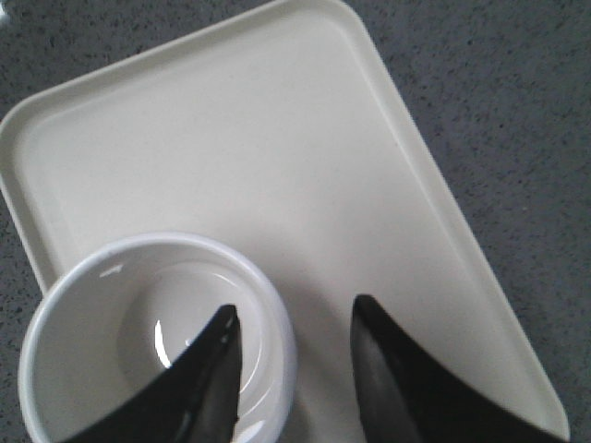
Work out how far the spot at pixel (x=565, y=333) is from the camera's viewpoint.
26.9 centimeters
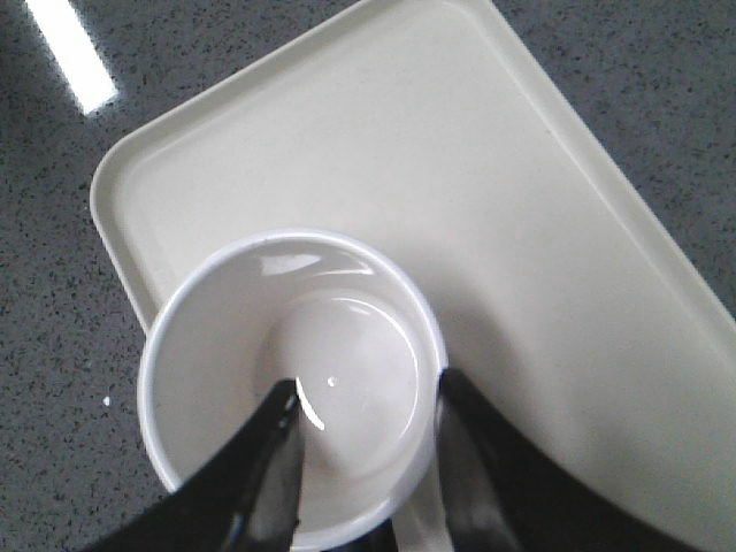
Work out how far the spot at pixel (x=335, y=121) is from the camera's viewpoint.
28.8 centimeters
